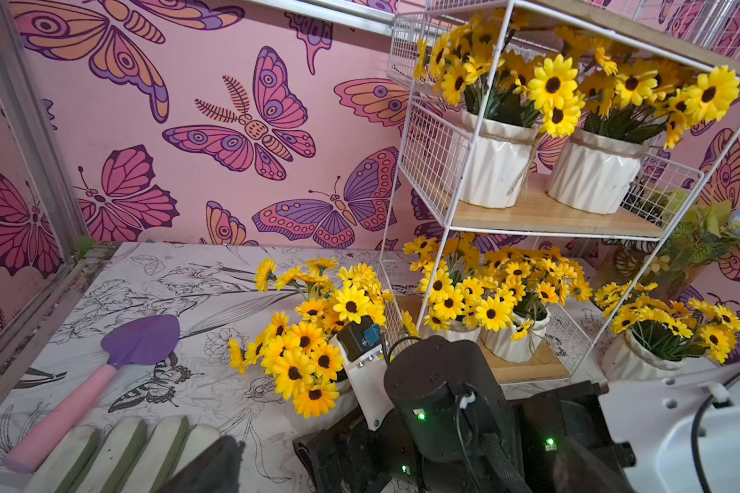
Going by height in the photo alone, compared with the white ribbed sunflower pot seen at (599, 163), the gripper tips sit lower.
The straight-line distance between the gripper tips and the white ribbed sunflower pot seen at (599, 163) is 40.4 cm.
